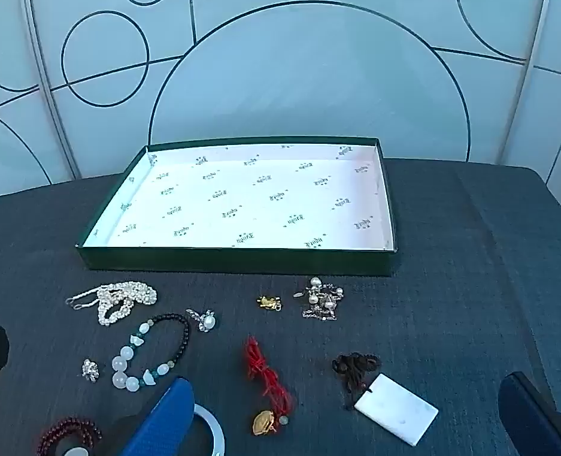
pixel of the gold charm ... (269, 302)
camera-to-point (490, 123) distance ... 19.1 in
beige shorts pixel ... not in this picture
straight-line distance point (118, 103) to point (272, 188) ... 11.1 in
